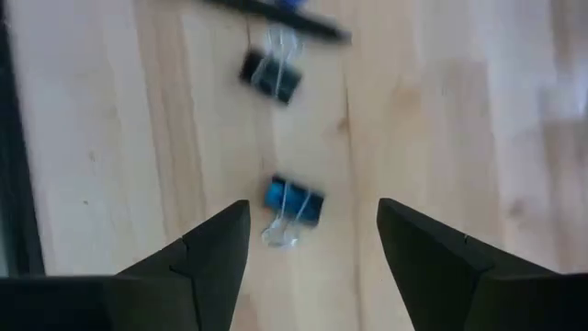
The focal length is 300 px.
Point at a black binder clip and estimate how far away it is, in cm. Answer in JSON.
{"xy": [295, 201], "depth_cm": 17.0}
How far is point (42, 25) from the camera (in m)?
0.170
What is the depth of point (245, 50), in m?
0.174
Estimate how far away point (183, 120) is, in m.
0.174
